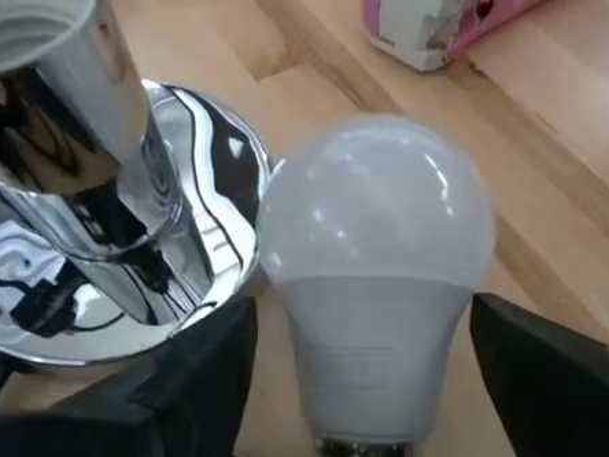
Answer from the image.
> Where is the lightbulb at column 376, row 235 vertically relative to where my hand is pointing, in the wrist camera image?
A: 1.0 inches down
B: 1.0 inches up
B
